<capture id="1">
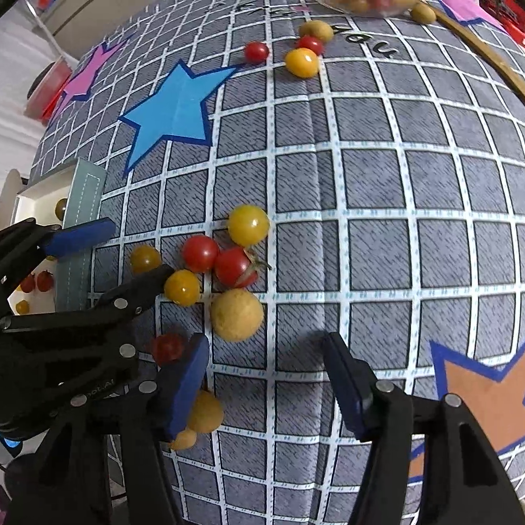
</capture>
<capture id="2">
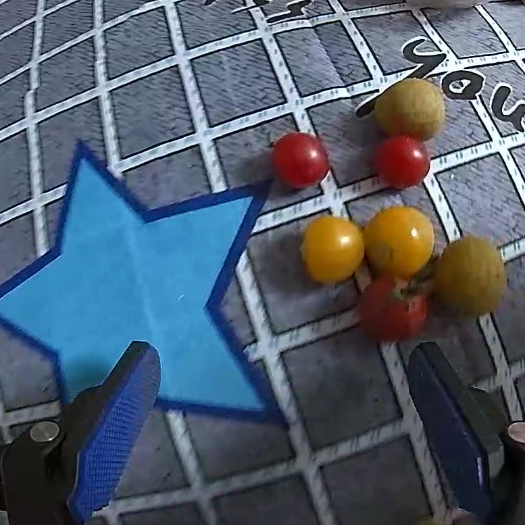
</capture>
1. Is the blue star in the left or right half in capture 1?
left
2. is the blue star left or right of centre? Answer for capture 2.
left
